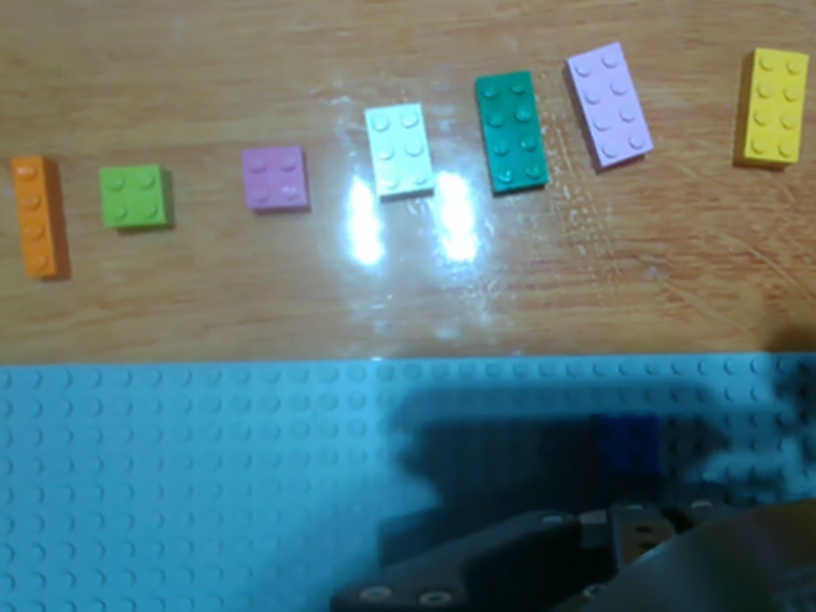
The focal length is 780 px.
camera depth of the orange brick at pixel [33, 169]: 8.2 in
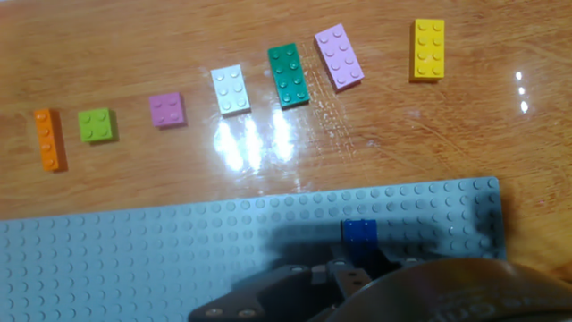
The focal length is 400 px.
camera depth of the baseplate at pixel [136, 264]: 8.5 in
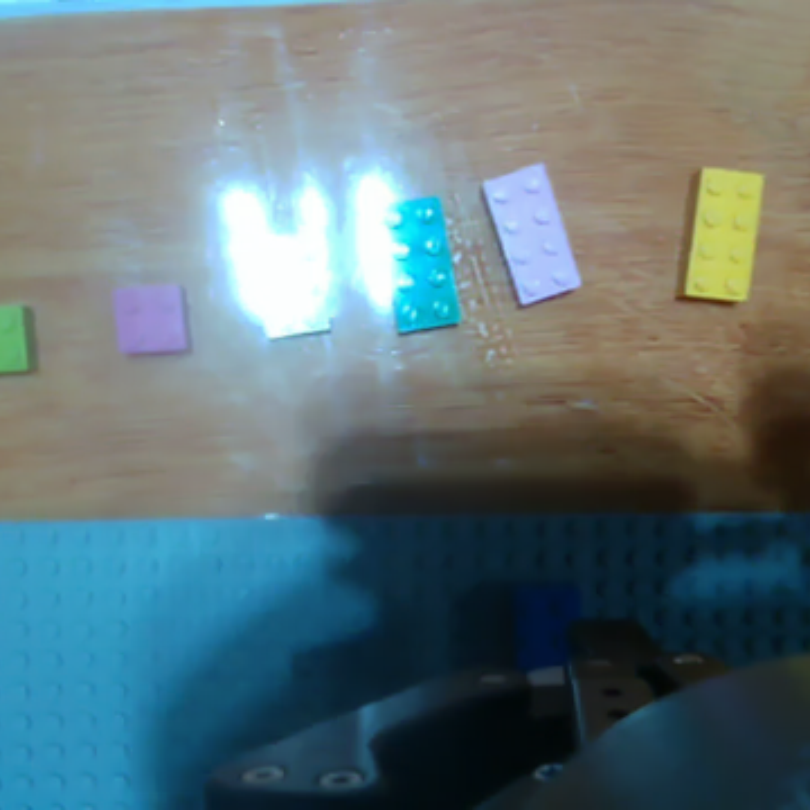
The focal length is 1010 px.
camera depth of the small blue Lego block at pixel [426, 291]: 10.0 in
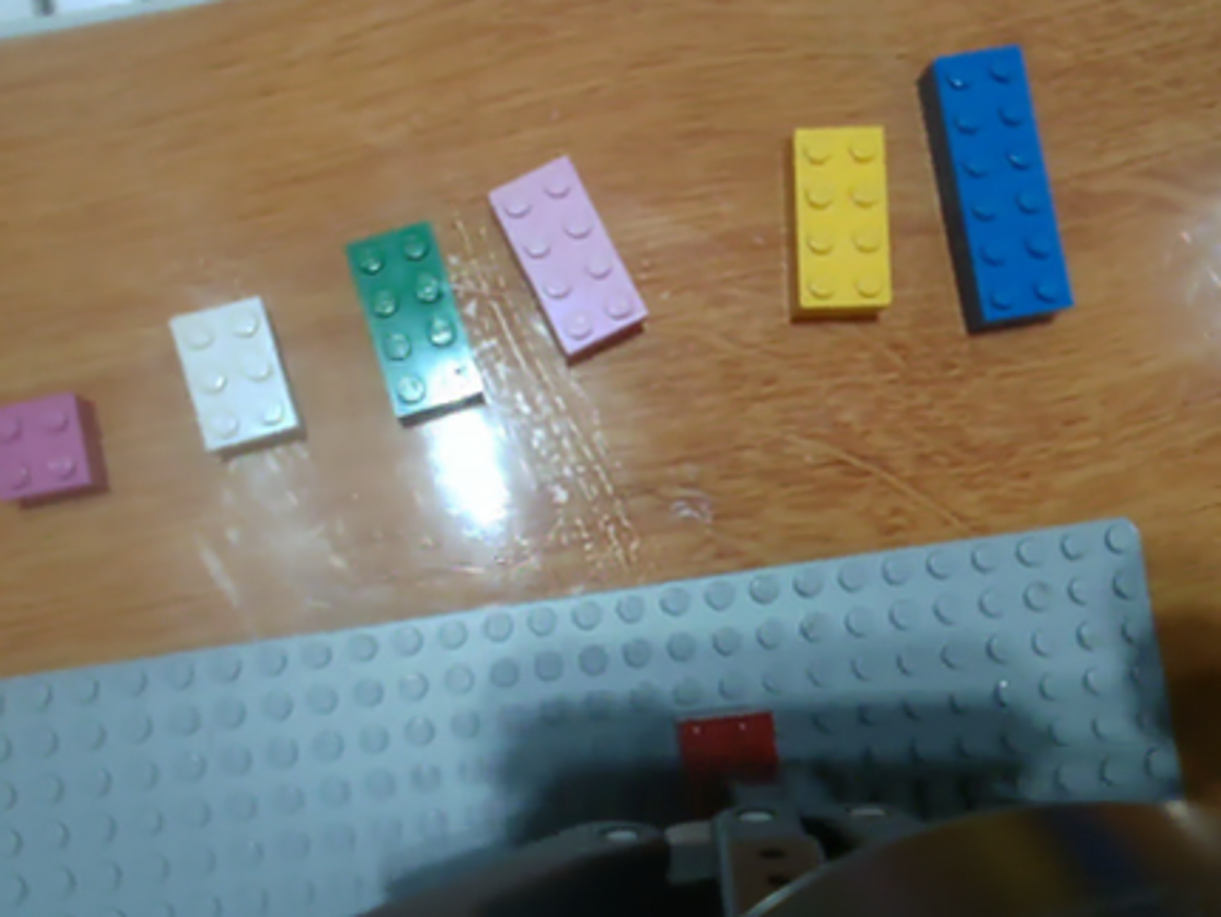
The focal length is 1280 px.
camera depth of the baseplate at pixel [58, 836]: 8.7 in
